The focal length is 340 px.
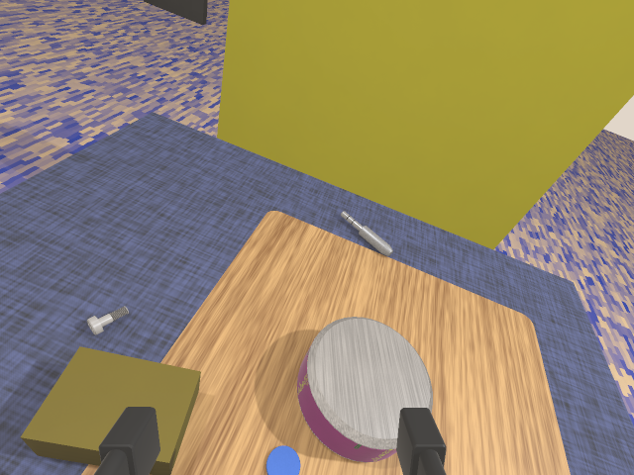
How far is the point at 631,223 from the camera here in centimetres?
219.6

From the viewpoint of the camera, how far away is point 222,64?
217.7 cm

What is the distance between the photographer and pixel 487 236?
650 millimetres

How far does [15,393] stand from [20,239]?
119mm

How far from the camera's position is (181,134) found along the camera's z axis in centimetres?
41.1

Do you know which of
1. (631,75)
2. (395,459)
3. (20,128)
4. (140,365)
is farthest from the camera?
(20,128)

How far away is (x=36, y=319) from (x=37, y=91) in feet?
5.55

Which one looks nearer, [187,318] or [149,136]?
[187,318]

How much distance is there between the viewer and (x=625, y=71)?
450 mm

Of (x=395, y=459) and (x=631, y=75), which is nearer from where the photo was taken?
(x=395, y=459)

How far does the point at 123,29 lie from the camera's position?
7.028ft

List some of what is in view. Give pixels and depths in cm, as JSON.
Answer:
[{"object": "coin", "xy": [283, 461], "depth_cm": 19.9}, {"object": "bolt", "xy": [105, 320], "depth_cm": 22.2}, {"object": "plug", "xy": [369, 236], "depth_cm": 35.6}, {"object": "can", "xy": [361, 387], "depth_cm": 20.8}, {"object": "block", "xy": [102, 402], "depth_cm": 17.2}]

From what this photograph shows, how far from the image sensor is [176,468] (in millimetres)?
184

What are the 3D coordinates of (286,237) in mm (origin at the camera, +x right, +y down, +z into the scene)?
(-29, 0, 335)

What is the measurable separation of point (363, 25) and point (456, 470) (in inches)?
20.93

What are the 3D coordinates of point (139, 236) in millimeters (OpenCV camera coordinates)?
(-148, -1, 287)

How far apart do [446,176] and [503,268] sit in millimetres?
248

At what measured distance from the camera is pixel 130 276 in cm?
25.8
